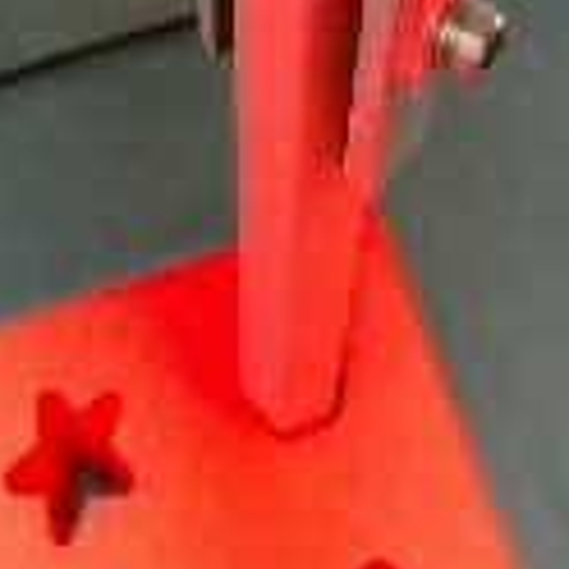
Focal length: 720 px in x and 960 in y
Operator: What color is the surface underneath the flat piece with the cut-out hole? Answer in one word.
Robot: Gray
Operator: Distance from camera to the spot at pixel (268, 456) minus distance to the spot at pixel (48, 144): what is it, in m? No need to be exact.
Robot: Around -0.11m.
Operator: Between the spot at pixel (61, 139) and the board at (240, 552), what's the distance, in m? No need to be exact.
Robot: Around 0.19m.
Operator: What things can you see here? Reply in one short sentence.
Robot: I can see a red flat piece with a shaped hole, a long red bar above it, a shiny bolt and a gray surface.
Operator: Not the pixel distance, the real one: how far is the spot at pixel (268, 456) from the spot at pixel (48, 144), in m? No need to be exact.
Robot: Around 0.17m.
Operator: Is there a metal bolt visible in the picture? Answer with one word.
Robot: Yes
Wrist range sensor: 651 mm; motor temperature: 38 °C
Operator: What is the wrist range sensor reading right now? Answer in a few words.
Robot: 651 mm
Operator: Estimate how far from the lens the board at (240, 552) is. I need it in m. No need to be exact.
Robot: Around 0.21m.
